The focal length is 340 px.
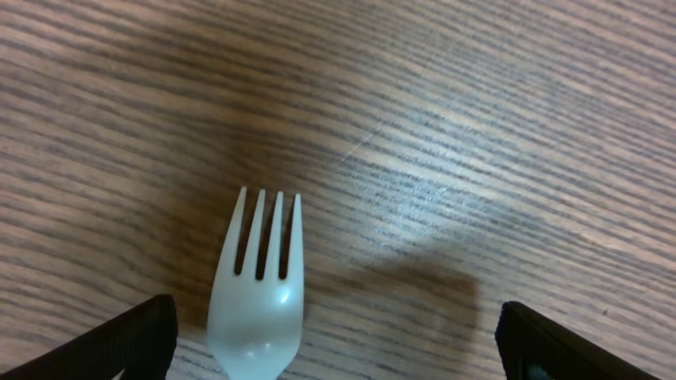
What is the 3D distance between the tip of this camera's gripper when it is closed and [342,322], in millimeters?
14

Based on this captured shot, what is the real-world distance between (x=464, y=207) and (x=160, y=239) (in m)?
0.092

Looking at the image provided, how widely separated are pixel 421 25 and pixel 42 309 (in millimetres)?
140

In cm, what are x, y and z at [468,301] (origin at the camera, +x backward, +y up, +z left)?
(-10.9, -3.5, -4.1)

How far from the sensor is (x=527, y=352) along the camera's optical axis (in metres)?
0.081

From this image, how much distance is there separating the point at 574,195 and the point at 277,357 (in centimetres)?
10.3

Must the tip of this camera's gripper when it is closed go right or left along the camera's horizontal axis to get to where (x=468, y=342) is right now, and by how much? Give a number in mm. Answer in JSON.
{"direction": "right", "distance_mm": 43}

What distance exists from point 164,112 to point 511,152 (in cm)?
10.4

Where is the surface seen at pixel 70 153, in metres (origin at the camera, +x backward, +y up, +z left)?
(-0.098, 0.011, 0.077)

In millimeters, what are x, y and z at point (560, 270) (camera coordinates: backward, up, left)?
(-109, -26, -71)

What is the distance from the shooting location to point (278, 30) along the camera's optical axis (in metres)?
0.098

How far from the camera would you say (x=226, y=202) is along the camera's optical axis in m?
0.102

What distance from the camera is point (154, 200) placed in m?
0.100

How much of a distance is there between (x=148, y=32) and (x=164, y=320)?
8.0cm

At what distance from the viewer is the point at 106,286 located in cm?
10.1

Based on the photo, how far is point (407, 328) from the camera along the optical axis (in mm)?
108

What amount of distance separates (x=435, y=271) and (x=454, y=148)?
39 mm

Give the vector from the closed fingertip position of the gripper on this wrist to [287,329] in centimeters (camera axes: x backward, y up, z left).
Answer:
(-0.2, -0.6, 1.4)

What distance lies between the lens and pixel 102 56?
9.6 cm

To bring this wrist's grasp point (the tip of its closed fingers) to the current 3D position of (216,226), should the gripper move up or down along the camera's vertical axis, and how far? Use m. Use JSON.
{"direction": "up", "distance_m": 0.023}

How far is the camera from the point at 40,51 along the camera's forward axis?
0.095m

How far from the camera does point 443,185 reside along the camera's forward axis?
0.105 meters
